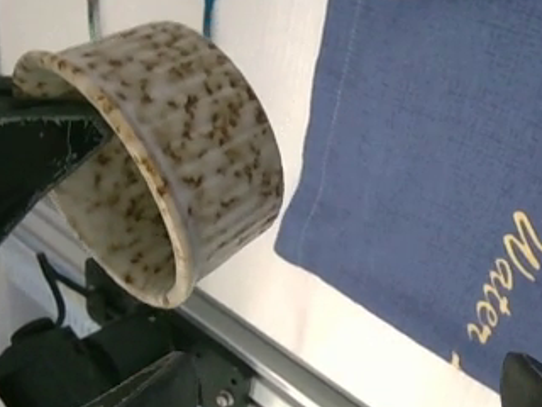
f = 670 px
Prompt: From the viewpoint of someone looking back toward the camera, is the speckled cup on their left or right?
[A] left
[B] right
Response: B

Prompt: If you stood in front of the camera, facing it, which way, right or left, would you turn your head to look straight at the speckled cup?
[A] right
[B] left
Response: A

